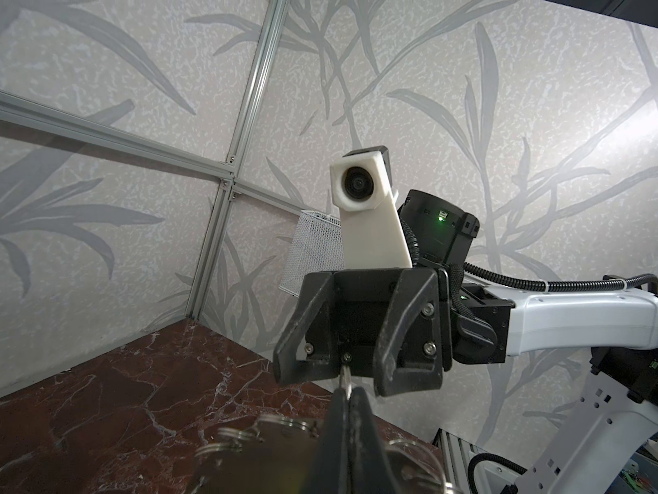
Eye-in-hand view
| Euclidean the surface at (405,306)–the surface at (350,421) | 7.3 cm |
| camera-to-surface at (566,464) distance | 31.3 cm |
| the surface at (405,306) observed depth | 13.9 cm |
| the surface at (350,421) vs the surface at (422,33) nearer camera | the surface at (350,421) |
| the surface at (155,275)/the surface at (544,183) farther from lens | the surface at (155,275) |
